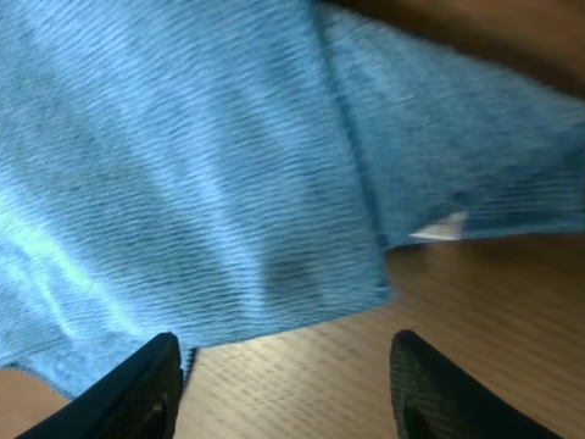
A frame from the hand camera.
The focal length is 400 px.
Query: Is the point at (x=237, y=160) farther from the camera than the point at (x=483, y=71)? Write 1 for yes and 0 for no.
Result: 1
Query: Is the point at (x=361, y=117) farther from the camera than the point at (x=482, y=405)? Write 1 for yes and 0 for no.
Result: 1
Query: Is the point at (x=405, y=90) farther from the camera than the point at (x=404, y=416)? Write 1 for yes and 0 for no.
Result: 1
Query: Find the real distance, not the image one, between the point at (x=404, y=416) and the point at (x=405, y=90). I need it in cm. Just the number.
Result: 8.3
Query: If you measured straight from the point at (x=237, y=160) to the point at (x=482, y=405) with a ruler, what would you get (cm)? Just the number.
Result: 9.6
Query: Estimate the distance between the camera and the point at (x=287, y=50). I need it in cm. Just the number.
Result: 11.8
